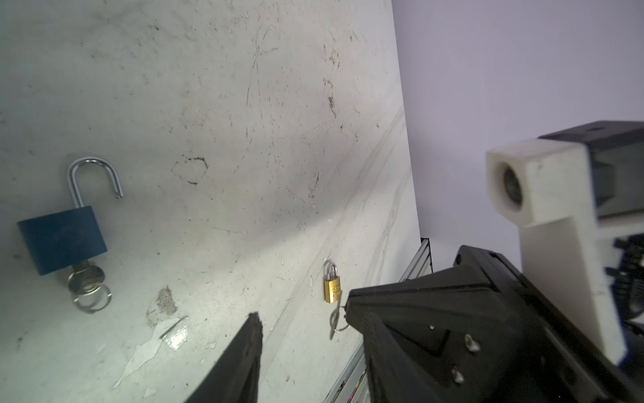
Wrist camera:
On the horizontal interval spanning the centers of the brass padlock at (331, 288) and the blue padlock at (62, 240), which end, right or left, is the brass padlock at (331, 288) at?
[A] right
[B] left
A
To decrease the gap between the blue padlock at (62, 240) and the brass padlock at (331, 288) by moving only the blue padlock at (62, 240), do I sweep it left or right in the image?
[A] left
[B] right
B
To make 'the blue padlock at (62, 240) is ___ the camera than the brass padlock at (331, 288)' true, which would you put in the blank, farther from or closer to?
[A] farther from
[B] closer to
B
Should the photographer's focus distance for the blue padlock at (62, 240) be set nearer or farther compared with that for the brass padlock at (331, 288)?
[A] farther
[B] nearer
B
